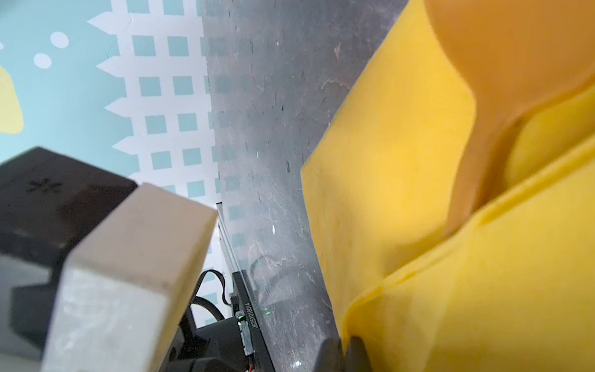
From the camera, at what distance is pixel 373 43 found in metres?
0.103

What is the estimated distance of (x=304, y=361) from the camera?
24.0cm

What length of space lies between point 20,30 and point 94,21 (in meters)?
0.089

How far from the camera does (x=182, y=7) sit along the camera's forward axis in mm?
577

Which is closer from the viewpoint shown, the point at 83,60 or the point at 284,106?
the point at 284,106

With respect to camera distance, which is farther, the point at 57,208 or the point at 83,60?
the point at 83,60

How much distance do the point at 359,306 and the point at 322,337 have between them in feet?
0.332

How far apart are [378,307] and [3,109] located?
25.55 inches

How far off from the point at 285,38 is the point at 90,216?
0.137m

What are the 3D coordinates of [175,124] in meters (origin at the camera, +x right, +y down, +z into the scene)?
(-0.210, -0.104, 0.631)

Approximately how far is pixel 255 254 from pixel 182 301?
0.292 meters

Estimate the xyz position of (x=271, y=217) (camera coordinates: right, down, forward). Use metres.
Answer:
(-0.018, 0.022, 0.271)

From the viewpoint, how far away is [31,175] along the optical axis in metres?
0.081

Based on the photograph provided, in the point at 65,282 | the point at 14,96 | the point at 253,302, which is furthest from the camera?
the point at 14,96

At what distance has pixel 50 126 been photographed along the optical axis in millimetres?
573

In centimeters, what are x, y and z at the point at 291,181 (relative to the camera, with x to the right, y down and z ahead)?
(-0.2, -0.3, 20.7)

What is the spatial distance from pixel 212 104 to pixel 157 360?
1.590ft

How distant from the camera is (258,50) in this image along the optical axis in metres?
0.235

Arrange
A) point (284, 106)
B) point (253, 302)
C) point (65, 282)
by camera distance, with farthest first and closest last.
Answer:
point (253, 302) > point (284, 106) > point (65, 282)

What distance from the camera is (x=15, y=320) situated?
7.5cm

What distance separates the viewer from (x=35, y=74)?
547 mm

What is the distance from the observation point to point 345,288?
0.459 feet

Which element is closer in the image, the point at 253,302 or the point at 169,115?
the point at 253,302
